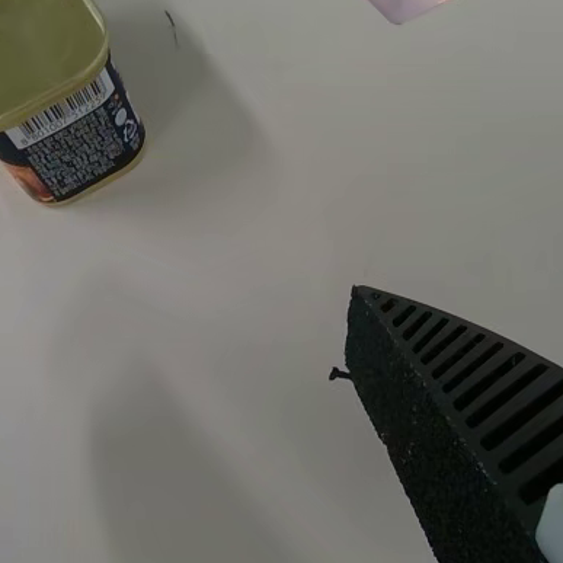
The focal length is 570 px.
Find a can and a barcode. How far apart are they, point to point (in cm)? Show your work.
Can: pixel (12, 32), depth ≈ 18.5 cm
Barcode: pixel (89, 98), depth ≈ 17.7 cm
Offset across the image ≈ 3.6 cm
Depth offset = 18.5 - 17.7 = 0.8 cm
Total distance = √(offset across the image² + depth offset²) = √(3.6² + 0.8²) = 3.7 cm
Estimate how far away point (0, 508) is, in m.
0.173
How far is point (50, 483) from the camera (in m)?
0.173
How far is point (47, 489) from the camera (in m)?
0.173
